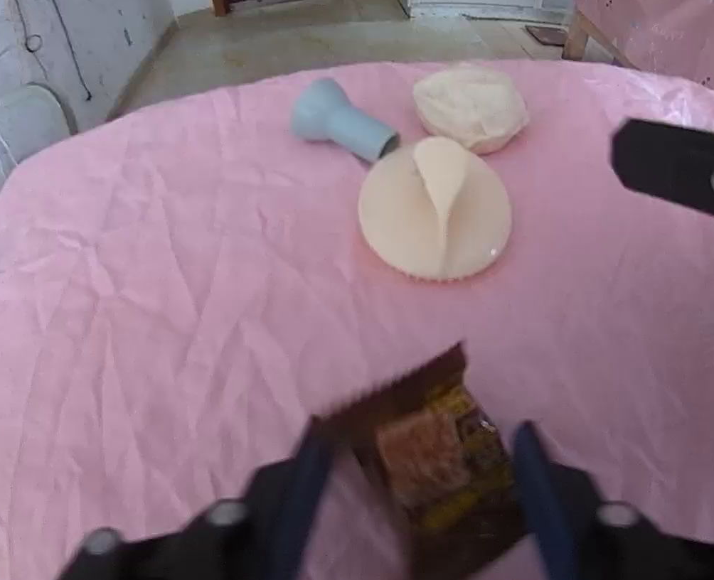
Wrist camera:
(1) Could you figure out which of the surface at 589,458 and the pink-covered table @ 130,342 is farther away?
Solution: the pink-covered table @ 130,342
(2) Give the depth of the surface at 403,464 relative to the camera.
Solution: approx. 10.4 cm
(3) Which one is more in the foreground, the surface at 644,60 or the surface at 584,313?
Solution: the surface at 584,313
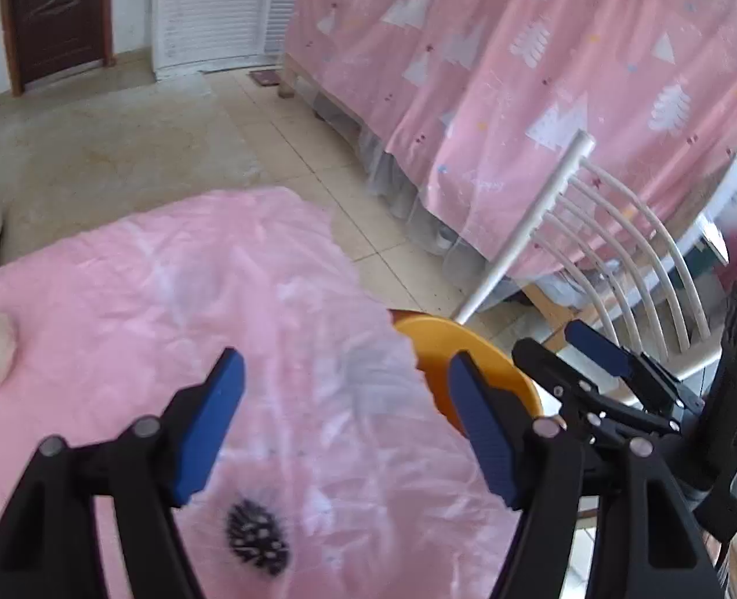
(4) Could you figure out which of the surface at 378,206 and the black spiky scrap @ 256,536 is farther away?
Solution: the surface at 378,206
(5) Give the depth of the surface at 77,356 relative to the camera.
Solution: approx. 16.3 cm
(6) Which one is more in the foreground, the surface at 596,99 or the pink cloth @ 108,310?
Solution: the pink cloth @ 108,310
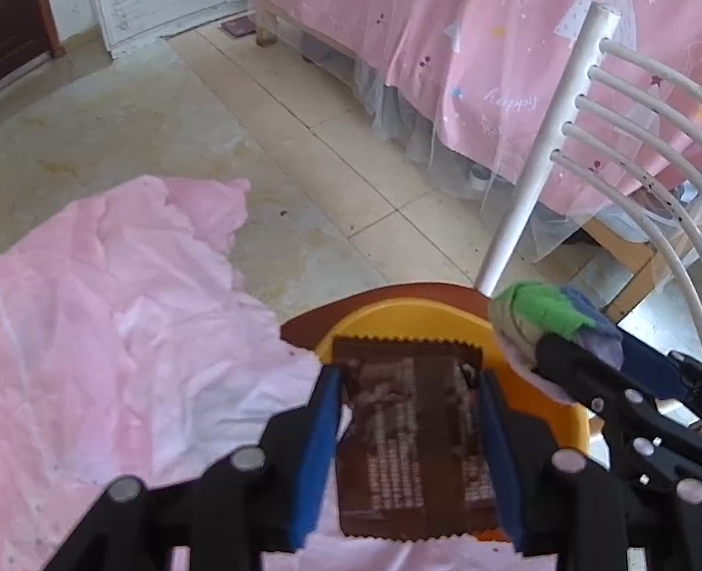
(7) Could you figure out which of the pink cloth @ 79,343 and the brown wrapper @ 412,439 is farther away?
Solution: the pink cloth
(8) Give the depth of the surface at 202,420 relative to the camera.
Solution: approx. 17.5 cm
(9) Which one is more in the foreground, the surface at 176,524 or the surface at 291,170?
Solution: the surface at 176,524
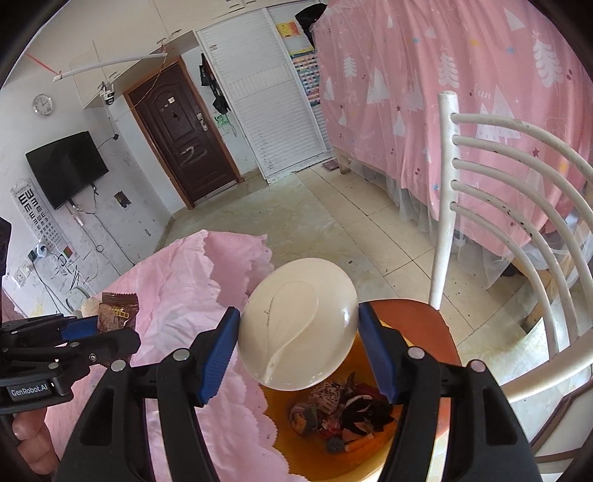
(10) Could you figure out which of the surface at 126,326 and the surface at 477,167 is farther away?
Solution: the surface at 477,167
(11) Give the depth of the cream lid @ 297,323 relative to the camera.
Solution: approx. 10.3 cm
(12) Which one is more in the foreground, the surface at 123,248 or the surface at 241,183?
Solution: the surface at 123,248
